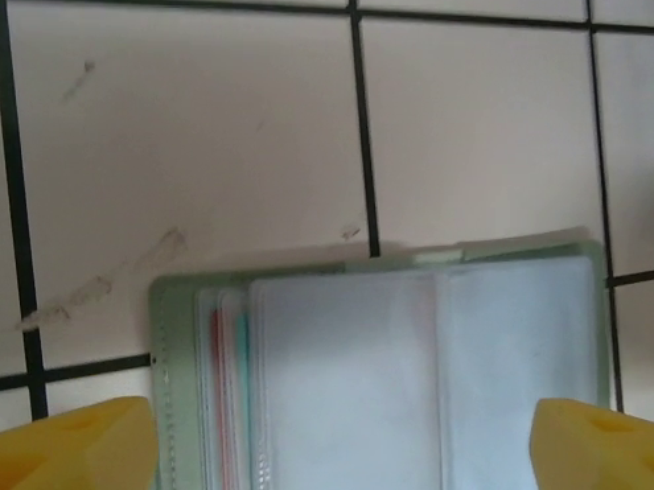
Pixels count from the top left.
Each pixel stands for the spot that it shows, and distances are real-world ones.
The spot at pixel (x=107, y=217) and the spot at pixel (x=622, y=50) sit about 0.20 m from each other.
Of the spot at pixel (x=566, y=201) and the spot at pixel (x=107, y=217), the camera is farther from the spot at pixel (x=566, y=201).
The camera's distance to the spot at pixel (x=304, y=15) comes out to 0.16 m.
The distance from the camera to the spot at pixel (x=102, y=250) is 0.14 m.
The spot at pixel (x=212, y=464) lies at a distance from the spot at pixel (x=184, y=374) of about 0.03 m.
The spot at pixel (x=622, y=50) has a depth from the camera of 0.20 m.
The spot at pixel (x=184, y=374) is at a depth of 0.15 m.
